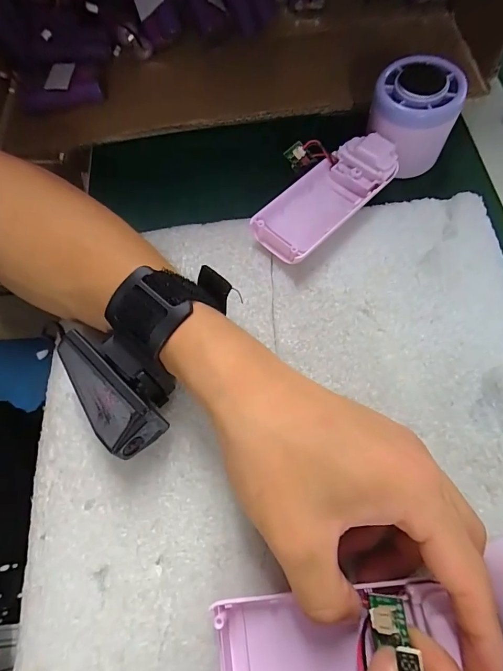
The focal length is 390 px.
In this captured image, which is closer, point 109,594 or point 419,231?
point 109,594

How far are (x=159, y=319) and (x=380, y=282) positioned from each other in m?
0.141

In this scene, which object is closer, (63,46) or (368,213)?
(368,213)

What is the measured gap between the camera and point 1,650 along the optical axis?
0.748ft

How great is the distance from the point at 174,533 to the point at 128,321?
0.108 m

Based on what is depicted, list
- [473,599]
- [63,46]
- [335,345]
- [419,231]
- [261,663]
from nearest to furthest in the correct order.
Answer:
1. [473,599]
2. [261,663]
3. [335,345]
4. [419,231]
5. [63,46]

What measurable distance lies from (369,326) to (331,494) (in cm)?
11.8

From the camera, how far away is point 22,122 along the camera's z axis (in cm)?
32.2

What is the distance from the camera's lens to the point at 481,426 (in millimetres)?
206

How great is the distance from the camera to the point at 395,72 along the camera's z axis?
0.254 m

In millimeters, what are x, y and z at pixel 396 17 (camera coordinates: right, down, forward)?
(135, -296, 360)

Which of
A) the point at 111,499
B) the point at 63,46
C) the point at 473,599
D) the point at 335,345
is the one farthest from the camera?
the point at 63,46

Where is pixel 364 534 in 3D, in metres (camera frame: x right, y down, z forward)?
(0.053, 0.093, 0.182)

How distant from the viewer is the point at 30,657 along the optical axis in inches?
6.87

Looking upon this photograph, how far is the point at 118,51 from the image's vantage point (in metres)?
0.345

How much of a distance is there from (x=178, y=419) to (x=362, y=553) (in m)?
0.113

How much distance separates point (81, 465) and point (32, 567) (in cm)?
5.1

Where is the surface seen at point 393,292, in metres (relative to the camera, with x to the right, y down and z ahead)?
(0.087, -0.027, 0.237)

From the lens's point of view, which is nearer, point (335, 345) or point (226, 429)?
point (226, 429)

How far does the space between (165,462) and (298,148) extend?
21.5 cm

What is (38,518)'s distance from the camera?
7.81 inches

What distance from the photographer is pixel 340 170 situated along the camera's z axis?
265 mm

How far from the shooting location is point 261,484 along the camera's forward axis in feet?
0.475
